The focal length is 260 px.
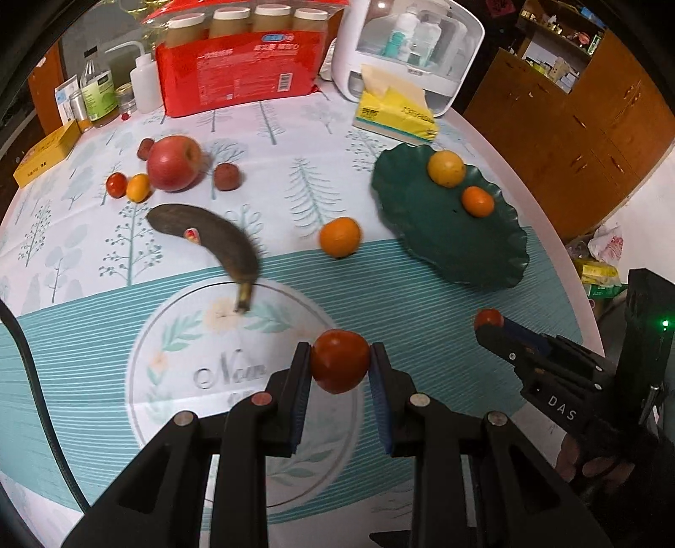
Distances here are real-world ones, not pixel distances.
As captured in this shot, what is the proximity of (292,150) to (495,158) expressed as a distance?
45.6 centimetres

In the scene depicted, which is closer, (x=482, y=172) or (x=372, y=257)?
(x=372, y=257)

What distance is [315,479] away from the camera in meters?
0.16

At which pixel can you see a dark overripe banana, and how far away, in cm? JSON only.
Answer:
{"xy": [210, 240], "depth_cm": 20.4}

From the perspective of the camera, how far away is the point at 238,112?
0.34 metres

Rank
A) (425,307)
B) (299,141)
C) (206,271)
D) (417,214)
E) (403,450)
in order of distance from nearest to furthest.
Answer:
(403,450)
(206,271)
(425,307)
(417,214)
(299,141)

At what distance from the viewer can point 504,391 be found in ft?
0.73

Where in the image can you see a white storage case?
(404,46)

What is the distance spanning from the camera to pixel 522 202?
396mm

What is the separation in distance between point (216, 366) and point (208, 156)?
268 millimetres

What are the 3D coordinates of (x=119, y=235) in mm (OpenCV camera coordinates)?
(-244, -57, 213)

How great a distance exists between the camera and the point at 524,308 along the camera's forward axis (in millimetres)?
277

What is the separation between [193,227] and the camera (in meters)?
0.20

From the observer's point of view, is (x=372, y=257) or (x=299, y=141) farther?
(x=299, y=141)

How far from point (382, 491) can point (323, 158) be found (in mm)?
377

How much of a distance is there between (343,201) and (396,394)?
0.25 meters

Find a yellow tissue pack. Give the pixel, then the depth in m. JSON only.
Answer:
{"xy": [394, 112], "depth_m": 0.334}

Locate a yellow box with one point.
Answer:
(46, 153)

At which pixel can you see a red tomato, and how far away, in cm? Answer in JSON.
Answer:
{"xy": [339, 366], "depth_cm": 10.7}

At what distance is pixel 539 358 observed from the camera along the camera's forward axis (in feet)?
0.40

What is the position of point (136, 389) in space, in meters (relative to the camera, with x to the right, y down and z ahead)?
(-0.169, 0.088, 0.159)

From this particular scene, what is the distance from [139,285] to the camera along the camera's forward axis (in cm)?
19.8

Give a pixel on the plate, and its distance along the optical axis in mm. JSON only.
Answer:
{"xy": [443, 244], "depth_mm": 280}
